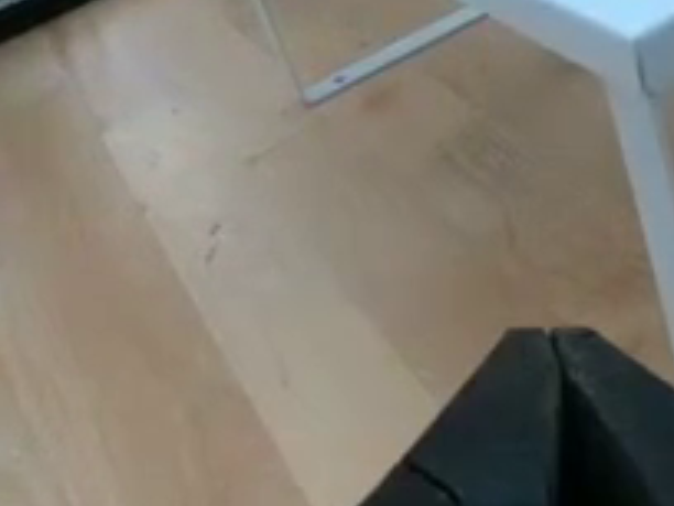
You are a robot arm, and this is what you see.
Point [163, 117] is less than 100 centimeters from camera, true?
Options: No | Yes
Yes

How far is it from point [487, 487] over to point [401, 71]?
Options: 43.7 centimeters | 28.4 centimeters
43.7 centimeters

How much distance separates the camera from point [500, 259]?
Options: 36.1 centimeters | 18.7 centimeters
36.1 centimeters

